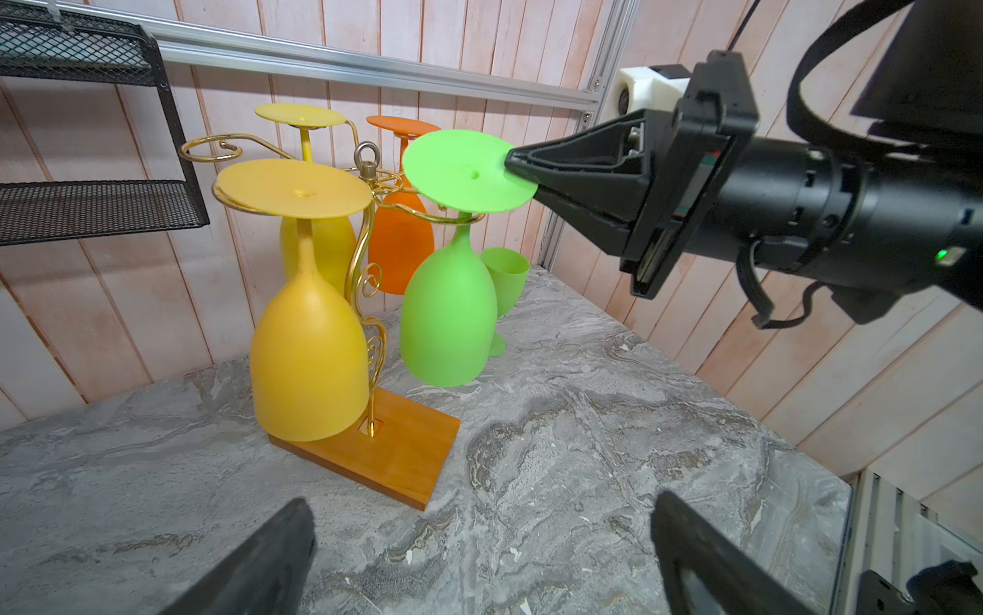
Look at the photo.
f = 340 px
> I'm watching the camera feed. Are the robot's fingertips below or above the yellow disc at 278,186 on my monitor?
below
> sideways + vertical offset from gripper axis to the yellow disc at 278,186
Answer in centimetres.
left by 11 centimetres / up by 6 centimetres
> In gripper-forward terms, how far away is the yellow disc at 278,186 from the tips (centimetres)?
13 centimetres
